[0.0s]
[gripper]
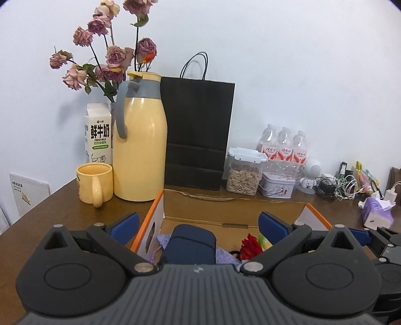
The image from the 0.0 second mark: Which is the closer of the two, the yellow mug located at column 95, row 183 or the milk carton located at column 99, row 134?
The yellow mug.
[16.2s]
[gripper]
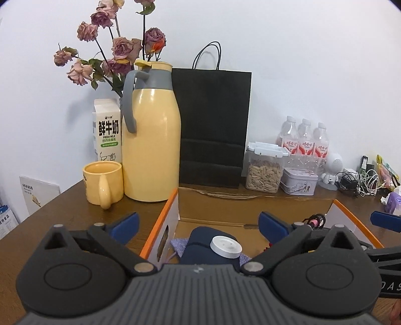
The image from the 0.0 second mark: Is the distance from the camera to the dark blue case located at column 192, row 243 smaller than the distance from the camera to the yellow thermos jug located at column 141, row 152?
Yes.
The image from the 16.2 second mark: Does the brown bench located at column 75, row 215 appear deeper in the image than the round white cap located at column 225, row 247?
Yes.
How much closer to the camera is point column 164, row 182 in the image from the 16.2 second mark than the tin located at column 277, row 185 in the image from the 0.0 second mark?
5.6 in.
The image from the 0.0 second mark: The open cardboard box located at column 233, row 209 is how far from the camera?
15.0 in.
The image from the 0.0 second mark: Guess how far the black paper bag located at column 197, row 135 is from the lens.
21.4 in.
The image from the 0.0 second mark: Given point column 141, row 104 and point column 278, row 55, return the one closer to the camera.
Point column 141, row 104.
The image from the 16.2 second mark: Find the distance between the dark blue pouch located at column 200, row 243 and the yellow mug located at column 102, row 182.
9.1 in.
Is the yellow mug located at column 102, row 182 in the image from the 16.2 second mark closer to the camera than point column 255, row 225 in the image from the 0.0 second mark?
Yes.
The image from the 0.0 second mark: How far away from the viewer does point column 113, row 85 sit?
19.1 in.
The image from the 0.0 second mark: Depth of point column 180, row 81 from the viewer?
20.0 in.
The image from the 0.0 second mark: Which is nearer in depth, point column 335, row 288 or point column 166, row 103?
Point column 335, row 288.
